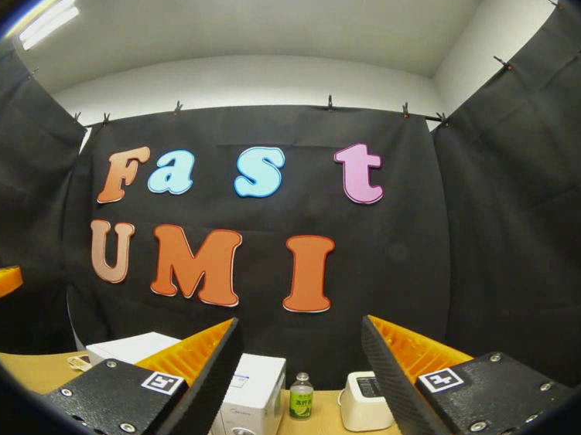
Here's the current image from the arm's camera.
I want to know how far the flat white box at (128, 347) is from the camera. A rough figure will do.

43 cm.

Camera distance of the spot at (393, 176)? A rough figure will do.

87 cm.

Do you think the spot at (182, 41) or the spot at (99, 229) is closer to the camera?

The spot at (99, 229).

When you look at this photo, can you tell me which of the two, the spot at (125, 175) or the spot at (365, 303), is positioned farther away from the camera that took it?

The spot at (125, 175).

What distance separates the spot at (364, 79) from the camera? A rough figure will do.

151 cm.

